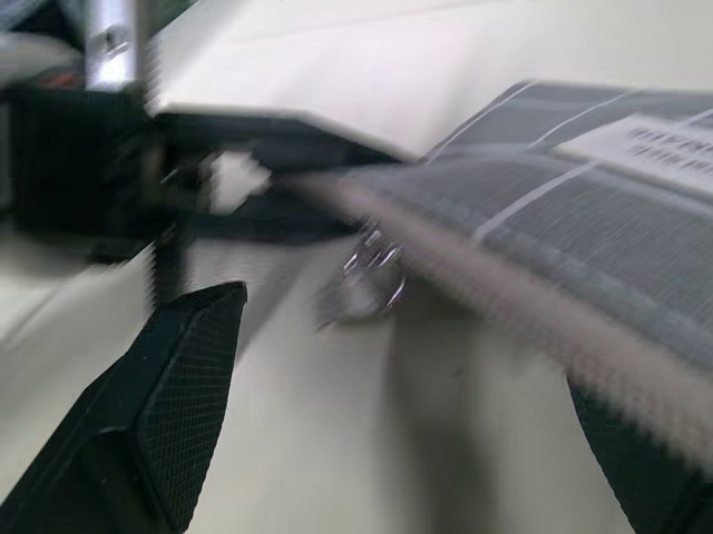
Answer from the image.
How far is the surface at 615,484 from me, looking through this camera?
72 millimetres
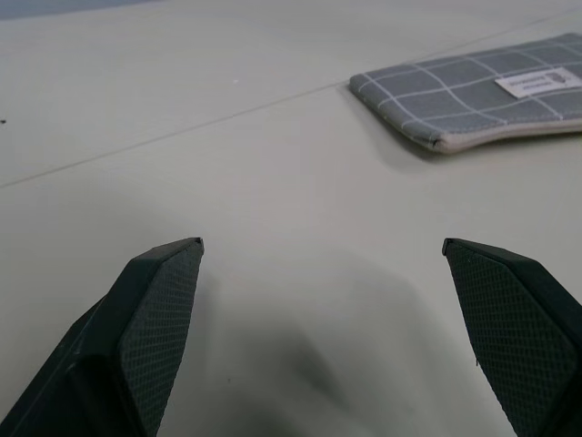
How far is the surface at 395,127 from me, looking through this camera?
224 millimetres
